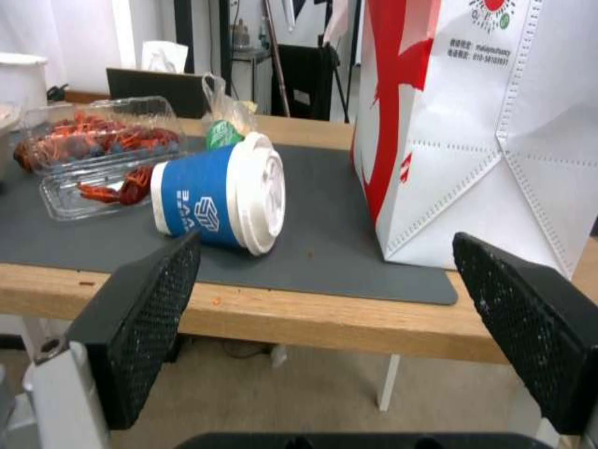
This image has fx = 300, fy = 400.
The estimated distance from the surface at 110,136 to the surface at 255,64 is 59.7 inches.
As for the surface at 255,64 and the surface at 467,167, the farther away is the surface at 255,64.
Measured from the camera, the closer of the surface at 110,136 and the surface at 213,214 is the surface at 213,214.
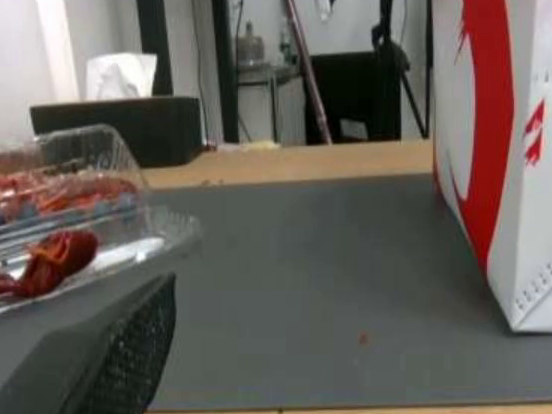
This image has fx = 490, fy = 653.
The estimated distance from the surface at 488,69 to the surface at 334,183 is 12.4 inches.
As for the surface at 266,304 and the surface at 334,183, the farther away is the surface at 334,183.
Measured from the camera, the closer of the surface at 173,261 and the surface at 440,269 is the surface at 440,269.
